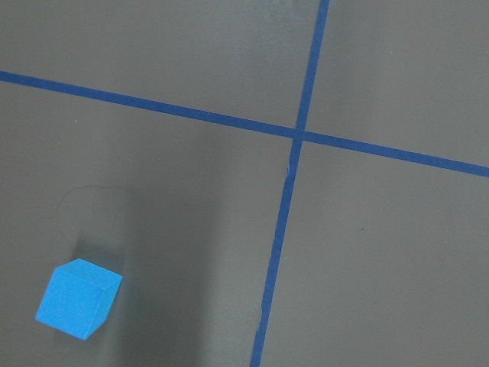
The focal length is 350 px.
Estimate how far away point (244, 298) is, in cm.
36.8
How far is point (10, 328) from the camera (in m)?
0.37
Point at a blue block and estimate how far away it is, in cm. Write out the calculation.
Location: (79, 297)
Edge pixels: (65, 331), (92, 264)
Size in pixels = sqrt((92 - 65)**2 + (331 - 264)**2) = 72 px
Physical size ~ 6.5 cm
Distance = focal length * physical size / size in pixels = 350 * 6.5 / 72 = 31.6 cm
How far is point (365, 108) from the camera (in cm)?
37.3
